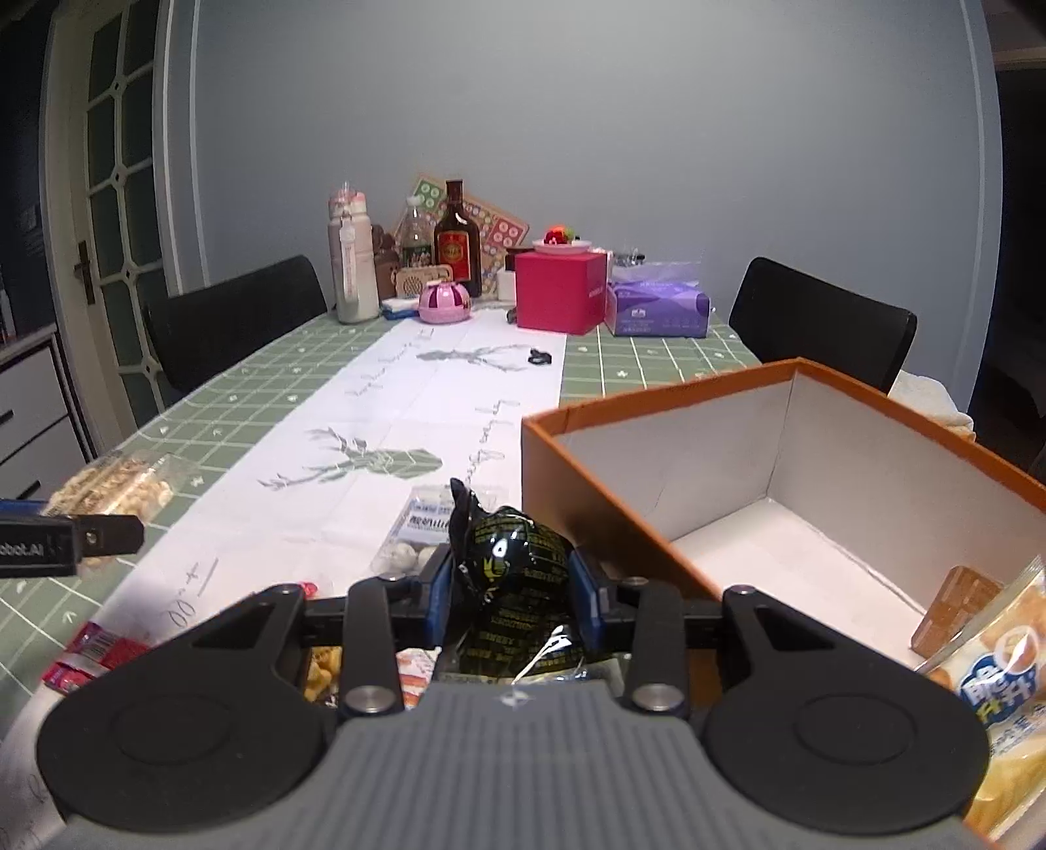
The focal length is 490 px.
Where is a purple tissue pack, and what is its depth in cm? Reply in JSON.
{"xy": [641, 308], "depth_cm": 69.4}
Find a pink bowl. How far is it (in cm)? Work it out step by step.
Position in the image: (444, 302)
Edges: (419, 302), (470, 302)
Apparent size = 470 - 419 = 51 px
Physical size ≈ 8.6 cm
Depth = focal length · physical size / apparent size = 490 · 8.6 / 51 = 82.6 cm
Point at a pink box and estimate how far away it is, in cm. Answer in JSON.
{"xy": [561, 293], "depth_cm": 70.8}
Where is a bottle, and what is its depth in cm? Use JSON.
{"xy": [455, 234], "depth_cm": 93.7}
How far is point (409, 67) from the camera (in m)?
0.801
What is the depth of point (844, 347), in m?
0.541
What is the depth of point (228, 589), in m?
0.270
